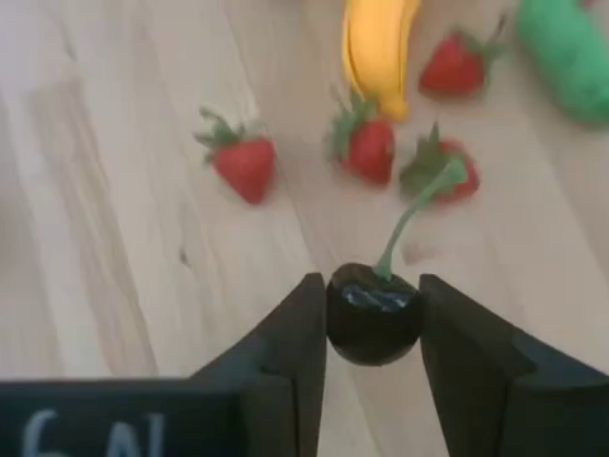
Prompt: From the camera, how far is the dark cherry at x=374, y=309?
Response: ~0.095 meters

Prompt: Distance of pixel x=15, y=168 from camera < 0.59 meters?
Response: yes

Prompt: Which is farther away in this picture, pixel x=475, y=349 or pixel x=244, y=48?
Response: pixel x=244, y=48

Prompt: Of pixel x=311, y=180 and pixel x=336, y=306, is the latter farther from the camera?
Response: no

